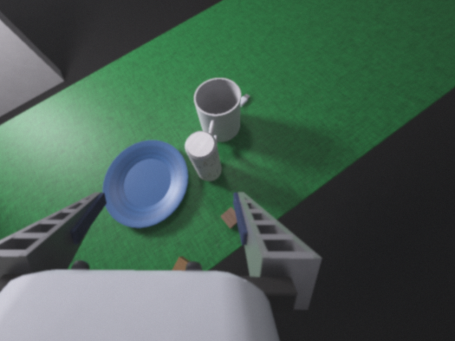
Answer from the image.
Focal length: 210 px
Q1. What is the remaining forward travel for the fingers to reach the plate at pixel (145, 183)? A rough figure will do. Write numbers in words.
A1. thirty centimetres

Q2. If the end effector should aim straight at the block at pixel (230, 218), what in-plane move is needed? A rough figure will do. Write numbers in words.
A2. right: seven centimetres / down: twenty centimetres

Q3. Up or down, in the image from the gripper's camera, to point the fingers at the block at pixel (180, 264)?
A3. down

